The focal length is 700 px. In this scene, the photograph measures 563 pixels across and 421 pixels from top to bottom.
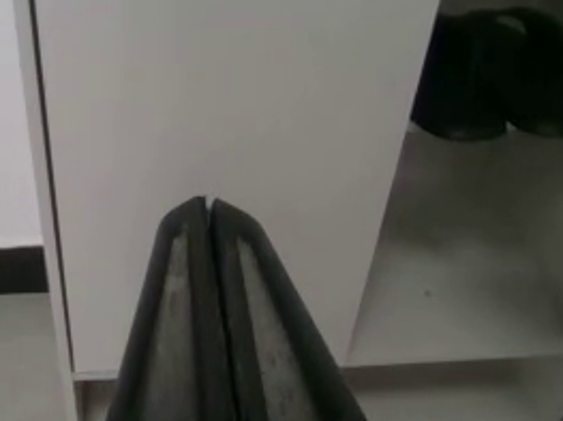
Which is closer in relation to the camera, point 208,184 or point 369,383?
point 208,184

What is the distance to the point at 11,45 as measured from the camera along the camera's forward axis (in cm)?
65.5

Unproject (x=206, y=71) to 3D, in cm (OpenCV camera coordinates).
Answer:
(-4.8, -8.5, 43.0)

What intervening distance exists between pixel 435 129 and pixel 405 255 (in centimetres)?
23.4

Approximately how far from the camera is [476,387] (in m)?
0.794

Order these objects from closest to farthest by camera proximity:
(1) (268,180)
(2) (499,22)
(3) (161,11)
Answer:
(3) (161,11) < (1) (268,180) < (2) (499,22)

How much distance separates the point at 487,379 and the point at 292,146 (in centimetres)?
45.4

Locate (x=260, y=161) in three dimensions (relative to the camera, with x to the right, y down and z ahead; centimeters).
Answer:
(-1.7, -3.3, 48.0)

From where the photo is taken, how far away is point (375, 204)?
0.528 metres

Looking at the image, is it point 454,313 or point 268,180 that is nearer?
point 268,180

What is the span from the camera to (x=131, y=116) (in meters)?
0.434

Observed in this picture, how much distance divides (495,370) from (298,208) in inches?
16.24

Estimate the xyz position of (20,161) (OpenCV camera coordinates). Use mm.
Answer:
(-284, -55, 724)

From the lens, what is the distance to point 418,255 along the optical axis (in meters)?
0.773

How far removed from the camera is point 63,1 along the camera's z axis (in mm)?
380

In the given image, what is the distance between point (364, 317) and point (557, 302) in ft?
0.641

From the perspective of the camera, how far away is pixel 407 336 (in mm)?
690

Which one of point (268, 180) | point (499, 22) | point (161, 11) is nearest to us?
point (161, 11)

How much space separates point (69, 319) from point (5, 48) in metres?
0.296

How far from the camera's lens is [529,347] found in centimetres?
70.2

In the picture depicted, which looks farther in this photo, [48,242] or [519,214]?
[519,214]

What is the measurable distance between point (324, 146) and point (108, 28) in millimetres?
167

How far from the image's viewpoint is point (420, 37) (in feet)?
1.490
